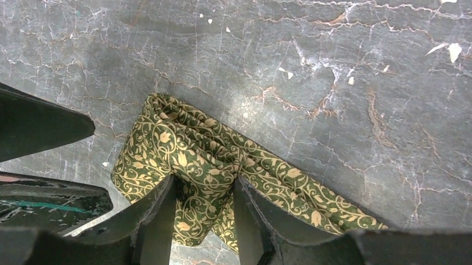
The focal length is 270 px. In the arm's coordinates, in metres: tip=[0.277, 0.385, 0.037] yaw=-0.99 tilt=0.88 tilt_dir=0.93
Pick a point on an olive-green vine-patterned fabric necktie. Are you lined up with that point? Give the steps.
Olive-green vine-patterned fabric necktie: pixel (180, 143)
Where the gripper would land if lowered vertically: (204, 180)
Error right in the picture ≈ -0.006 m
Error up in the picture ≈ 0.022 m
Picture right, in the arm's axes = (cos(yaw), sin(yaw)) = (cos(-0.99), sin(-0.99)) = (0.549, -0.836)
Picture up, in the arm's axes = (-sin(yaw), cos(yaw)) = (0.836, 0.549)
Move = error right * picture right + error up * picture up = -0.006 * (0.549, -0.836) + 0.022 * (0.836, 0.549) = (0.015, 0.017) m
New position = tip + move = (0.277, 0.385) + (0.015, 0.017) = (0.292, 0.402) m
Distance to move = sqrt(0.015^2 + 0.017^2) = 0.023 m
Lined up (within 0.02 m)? 0.023 >= 0.02, so no
